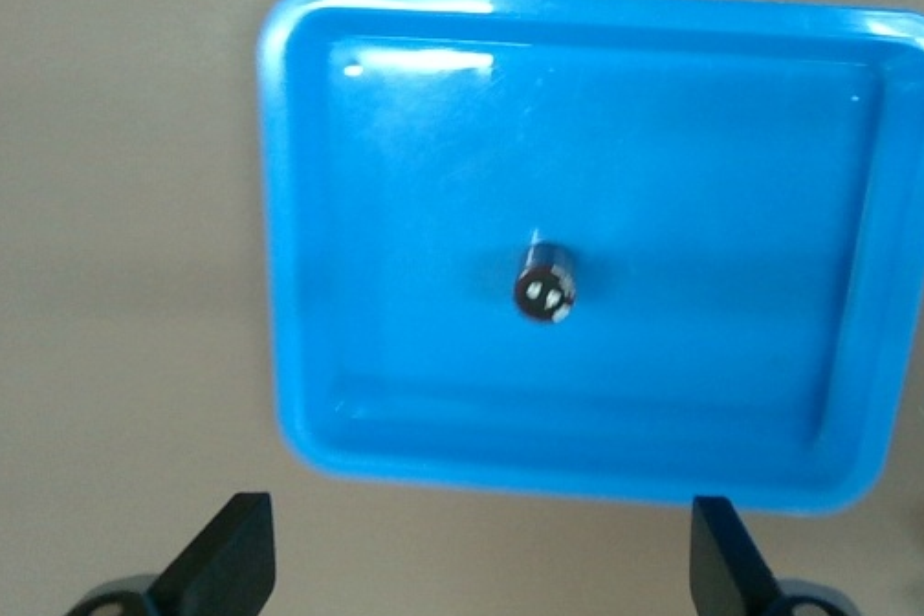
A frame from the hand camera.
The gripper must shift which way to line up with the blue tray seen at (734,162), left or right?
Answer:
My answer: right.
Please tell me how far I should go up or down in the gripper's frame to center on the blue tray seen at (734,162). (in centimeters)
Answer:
The gripper should go 10 cm up.
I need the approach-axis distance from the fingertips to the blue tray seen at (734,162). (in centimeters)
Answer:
22 cm more.
